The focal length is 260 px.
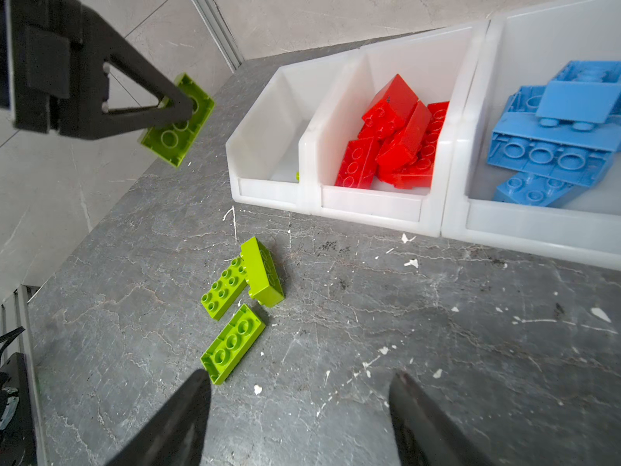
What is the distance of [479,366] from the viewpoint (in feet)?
0.581

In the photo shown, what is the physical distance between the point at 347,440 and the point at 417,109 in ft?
0.869

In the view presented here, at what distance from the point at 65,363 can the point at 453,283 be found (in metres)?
0.484

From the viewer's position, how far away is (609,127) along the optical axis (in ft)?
0.529

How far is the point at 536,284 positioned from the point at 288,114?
0.333 meters

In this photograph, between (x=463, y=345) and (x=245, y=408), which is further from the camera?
(x=245, y=408)

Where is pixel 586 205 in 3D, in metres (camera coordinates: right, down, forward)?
(0.201, -0.019, 0.198)

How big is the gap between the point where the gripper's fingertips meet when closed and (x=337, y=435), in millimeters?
128

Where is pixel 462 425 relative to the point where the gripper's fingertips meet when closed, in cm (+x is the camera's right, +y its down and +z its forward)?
(9.8, 6.2, 7.1)

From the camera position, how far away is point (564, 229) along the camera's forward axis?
0.532ft

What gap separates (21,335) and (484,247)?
26.83 inches

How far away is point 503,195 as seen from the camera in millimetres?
205

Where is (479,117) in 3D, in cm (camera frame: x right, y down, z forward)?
(11.8, -7.5, 18.6)

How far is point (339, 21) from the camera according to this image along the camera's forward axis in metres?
0.509

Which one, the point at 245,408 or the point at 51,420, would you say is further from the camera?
the point at 51,420

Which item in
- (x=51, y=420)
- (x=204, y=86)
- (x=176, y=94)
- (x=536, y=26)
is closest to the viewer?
(x=176, y=94)

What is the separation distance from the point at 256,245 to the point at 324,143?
0.387 ft

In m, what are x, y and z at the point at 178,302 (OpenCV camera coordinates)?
(-0.164, 0.081, 0.318)

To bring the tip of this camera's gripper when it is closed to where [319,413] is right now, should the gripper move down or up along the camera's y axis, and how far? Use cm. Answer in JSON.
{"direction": "down", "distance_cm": 7.8}

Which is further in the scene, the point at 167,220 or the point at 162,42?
the point at 162,42

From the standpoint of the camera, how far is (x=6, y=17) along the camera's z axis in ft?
0.403

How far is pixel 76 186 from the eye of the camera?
0.560 meters

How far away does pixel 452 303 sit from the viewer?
0.202 metres

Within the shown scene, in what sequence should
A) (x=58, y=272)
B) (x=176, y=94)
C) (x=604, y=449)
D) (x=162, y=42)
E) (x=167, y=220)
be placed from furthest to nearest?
(x=162, y=42) → (x=58, y=272) → (x=167, y=220) → (x=176, y=94) → (x=604, y=449)

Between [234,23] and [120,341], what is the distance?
0.716 meters

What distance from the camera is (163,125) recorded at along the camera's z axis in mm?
191

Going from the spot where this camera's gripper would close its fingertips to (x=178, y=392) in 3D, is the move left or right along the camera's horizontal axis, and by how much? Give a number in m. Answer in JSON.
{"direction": "left", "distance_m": 0.036}
